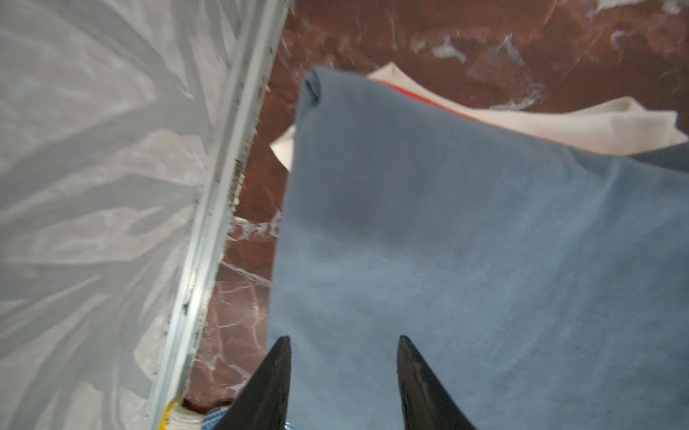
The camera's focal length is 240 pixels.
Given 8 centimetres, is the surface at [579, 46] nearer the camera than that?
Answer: nope
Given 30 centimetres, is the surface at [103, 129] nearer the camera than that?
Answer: yep
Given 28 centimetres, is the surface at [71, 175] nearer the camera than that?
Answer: yep
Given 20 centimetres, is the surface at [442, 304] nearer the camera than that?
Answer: yep
